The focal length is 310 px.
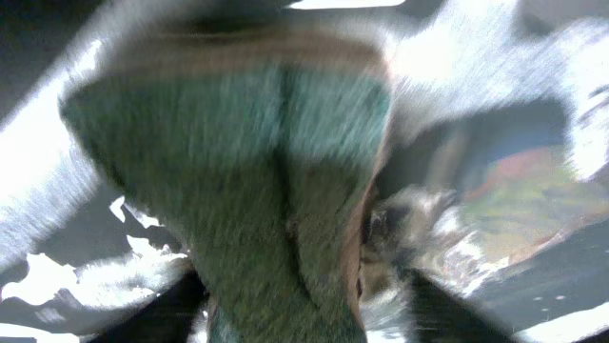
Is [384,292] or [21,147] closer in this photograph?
[21,147]

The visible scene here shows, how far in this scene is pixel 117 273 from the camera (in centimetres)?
8.9

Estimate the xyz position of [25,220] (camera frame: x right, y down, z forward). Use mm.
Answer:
(-71, 12, 77)

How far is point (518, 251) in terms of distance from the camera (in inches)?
3.88

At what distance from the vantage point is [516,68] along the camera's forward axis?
0.070 metres

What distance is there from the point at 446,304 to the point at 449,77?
0.051 meters

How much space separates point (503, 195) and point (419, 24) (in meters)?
0.054

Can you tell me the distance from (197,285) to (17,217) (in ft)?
0.155

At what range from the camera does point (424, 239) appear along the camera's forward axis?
0.093 m

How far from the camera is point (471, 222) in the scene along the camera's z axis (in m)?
0.091

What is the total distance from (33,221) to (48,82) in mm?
36

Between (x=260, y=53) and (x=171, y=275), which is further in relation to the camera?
(x=171, y=275)

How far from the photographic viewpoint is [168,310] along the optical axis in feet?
0.216

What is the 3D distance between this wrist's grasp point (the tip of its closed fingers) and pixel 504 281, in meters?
0.071

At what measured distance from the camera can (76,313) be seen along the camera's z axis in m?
0.094

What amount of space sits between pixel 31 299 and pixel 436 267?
12.3cm

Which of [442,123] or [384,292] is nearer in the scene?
[442,123]

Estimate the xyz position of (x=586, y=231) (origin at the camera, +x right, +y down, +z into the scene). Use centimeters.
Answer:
(8.9, 1.9, 9.7)

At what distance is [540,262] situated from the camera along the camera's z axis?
4.03 inches

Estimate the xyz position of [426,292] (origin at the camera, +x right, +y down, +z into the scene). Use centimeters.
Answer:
(3.0, 2.9, 7.5)

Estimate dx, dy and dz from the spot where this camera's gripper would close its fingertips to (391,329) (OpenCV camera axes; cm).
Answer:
(3.3, 2.4, 1.8)

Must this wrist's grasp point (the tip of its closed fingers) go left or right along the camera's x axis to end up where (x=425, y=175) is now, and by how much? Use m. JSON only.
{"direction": "right", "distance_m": 0.033}

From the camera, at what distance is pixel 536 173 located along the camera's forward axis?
0.083 m

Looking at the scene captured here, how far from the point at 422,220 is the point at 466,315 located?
0.030 m

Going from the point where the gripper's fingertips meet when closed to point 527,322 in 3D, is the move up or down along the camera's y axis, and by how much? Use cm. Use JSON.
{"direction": "down", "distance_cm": 2.5}
